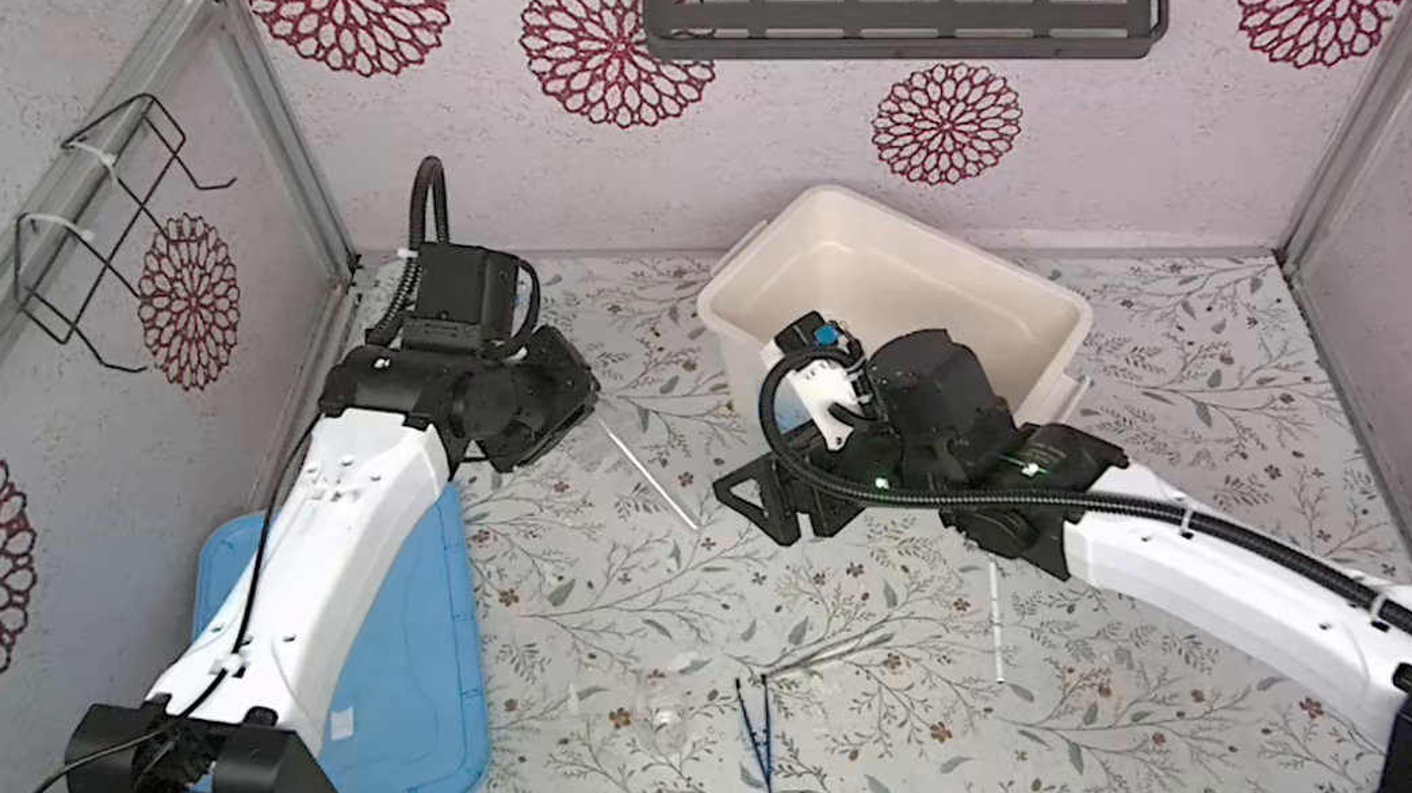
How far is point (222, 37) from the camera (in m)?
1.01
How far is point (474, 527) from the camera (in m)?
1.00
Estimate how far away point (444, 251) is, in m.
0.63
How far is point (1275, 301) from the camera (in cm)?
120.5
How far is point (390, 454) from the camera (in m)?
0.53
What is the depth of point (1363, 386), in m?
1.17
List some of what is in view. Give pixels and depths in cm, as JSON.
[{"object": "clear petri dish", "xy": [665, 721], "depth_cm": 87.8}, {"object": "blue tweezers", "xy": [761, 735], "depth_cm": 86.7}]
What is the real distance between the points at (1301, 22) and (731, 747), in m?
0.92
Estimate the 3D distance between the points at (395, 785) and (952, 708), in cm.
47.8
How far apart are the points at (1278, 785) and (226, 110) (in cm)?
118.6
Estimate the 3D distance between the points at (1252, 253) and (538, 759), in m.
1.01
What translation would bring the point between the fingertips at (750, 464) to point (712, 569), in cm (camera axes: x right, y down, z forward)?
-4.1, 12.2, 19.0
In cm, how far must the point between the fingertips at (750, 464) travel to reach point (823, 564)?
23.2
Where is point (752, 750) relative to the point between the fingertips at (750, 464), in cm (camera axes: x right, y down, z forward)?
-0.1, 25.2, 7.3
